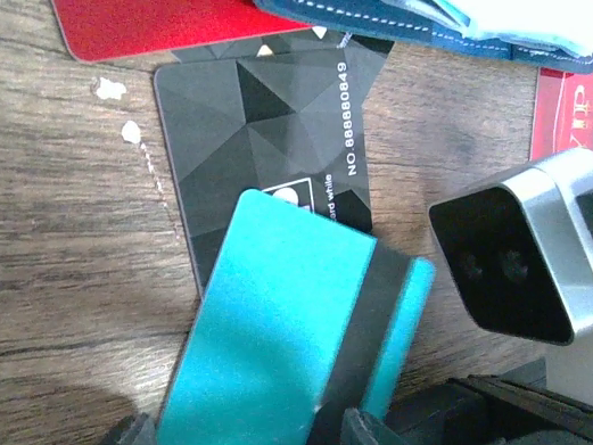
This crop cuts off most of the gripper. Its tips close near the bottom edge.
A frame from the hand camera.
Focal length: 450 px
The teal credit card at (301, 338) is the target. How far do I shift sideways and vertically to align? right: 0.5 inches and up: 0.6 inches
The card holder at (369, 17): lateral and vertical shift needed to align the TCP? right: 1.1 inches and up: 3.3 inches
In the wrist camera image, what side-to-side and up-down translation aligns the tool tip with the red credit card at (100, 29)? left: 1.0 inches and up: 3.1 inches
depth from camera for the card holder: 4.0 inches
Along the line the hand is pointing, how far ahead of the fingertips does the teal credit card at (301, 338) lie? 0.7 inches
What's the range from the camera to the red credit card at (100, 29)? 3.1 inches
